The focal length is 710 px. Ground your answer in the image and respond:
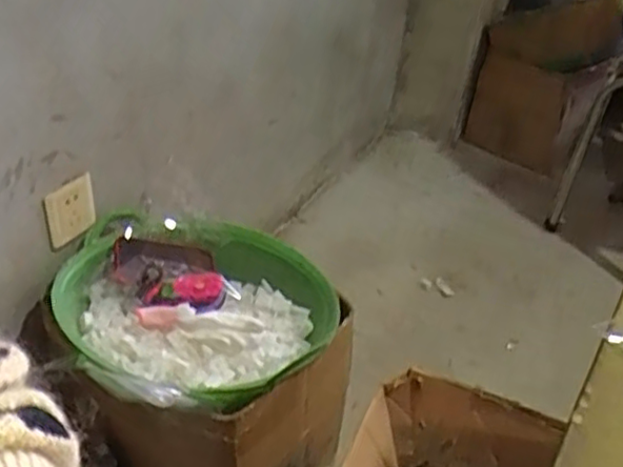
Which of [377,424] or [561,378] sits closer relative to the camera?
[377,424]

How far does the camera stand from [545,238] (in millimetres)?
1776

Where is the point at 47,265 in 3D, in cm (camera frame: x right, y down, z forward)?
(-36.9, 4.5, 99.8)

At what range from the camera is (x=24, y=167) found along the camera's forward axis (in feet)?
3.09

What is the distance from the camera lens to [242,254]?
1.16 metres

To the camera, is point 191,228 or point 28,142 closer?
point 28,142

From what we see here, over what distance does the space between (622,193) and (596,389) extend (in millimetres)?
1797

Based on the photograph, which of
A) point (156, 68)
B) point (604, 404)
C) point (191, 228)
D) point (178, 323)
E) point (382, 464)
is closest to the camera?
point (604, 404)

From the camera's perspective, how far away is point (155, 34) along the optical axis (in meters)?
1.26

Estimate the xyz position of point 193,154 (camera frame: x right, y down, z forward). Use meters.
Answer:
(-0.243, -0.163, 1.461)

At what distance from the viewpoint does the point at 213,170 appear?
1492 millimetres

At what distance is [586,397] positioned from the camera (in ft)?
1.27

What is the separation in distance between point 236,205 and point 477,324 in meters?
0.59

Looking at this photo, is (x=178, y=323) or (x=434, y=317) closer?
(x=178, y=323)

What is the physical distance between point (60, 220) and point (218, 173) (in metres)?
0.52

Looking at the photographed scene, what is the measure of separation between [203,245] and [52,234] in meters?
0.25

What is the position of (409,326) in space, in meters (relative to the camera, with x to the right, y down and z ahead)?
(0.210, 0.199, 1.521)

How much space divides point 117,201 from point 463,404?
0.60 m

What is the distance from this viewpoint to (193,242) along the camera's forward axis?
3.895 ft

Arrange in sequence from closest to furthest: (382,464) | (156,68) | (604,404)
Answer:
1. (604,404)
2. (382,464)
3. (156,68)

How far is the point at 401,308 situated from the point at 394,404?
23.52 inches

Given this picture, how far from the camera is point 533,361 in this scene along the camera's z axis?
146.0cm

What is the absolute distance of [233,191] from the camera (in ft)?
5.13
